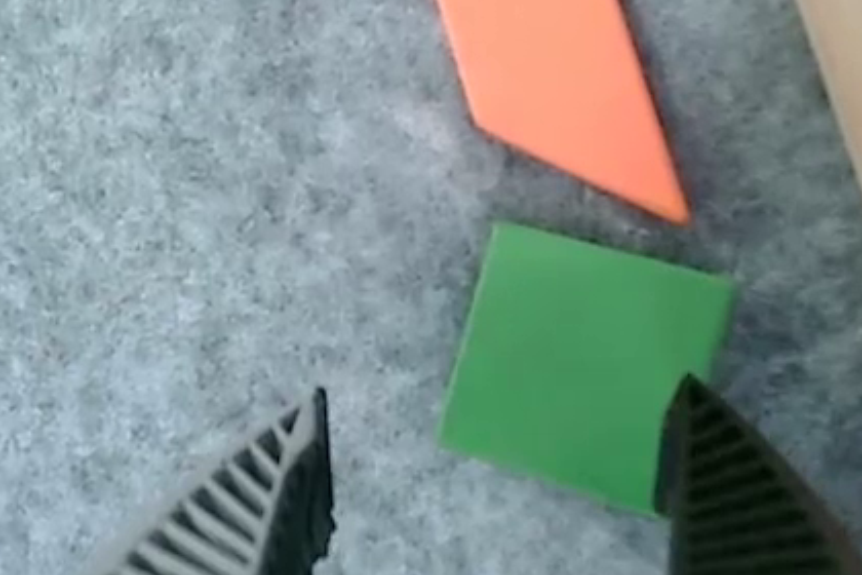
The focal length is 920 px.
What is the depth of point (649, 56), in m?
0.14
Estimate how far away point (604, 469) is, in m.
0.13
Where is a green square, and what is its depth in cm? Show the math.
Position in the image: (581, 341)
Endpoints: (553, 481), (617, 252)
Apparent size = √((617 − 553)² + (481 − 252)²) = 238 px
Physical size ≈ 3.5 cm
Distance = focal length × physical size ÷ apparent size = 920 × 3.5 ÷ 238 = 13.5 cm
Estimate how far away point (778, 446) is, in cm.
13.6
